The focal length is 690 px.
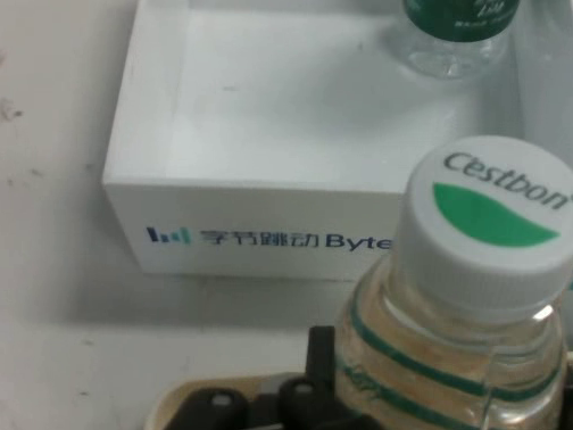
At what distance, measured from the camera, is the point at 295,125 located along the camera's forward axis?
0.37m

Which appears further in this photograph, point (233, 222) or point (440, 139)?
point (440, 139)

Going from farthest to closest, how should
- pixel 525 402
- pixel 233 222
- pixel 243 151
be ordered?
pixel 243 151, pixel 233 222, pixel 525 402

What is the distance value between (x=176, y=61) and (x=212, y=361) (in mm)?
165

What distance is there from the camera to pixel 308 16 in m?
0.41

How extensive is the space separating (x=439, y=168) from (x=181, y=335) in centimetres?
20.3

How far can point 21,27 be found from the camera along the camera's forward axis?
40.8 centimetres

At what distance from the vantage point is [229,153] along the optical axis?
0.36 metres

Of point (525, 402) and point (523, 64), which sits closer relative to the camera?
point (525, 402)

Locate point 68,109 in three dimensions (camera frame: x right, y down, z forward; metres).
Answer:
(-0.116, -0.056, 0.376)

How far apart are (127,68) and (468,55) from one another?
178 millimetres

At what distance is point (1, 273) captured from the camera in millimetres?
325

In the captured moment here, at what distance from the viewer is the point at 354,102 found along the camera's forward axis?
14.75 inches

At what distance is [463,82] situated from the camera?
1.241ft

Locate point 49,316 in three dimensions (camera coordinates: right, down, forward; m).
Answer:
(-0.106, 0.046, 0.313)

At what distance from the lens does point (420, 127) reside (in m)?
0.36

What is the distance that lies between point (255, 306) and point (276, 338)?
18mm
